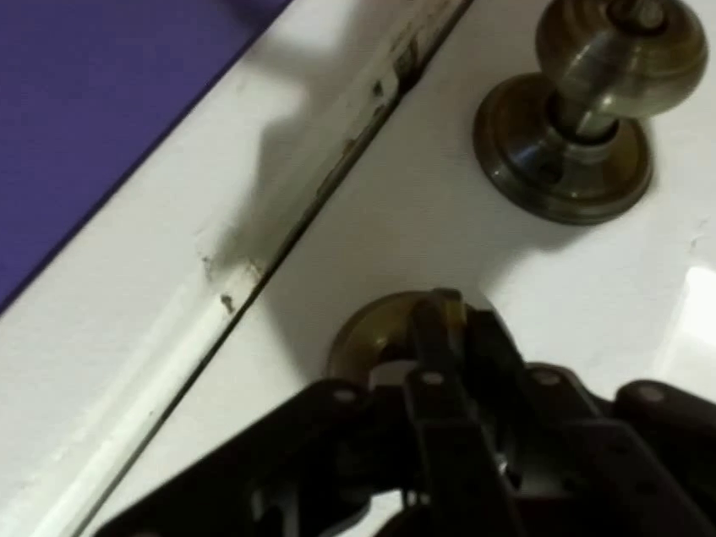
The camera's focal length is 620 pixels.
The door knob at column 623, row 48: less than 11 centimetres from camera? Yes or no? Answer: no
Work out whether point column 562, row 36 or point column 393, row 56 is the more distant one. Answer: point column 393, row 56
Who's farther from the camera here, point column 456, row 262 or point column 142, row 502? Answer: point column 456, row 262
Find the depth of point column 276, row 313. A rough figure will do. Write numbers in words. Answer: twenty centimetres
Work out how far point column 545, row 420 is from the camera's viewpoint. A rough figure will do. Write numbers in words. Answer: eleven centimetres
